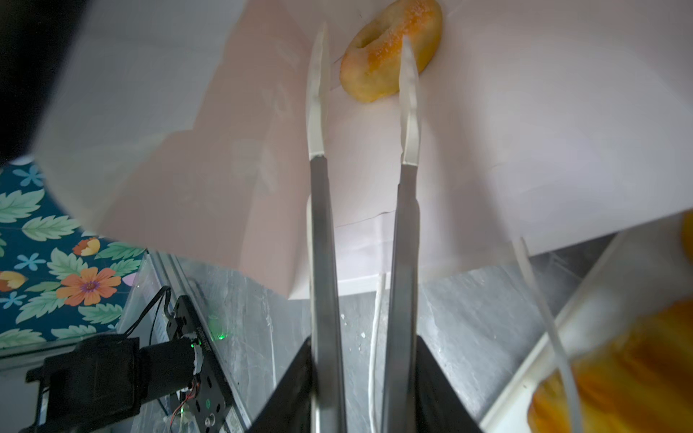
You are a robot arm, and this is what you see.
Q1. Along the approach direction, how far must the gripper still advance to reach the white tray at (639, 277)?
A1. 0.041 m.

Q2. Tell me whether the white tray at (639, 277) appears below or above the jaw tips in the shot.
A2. Above.

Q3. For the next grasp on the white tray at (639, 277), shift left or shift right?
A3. Right.

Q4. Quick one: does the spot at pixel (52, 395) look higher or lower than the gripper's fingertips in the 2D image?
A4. Lower.

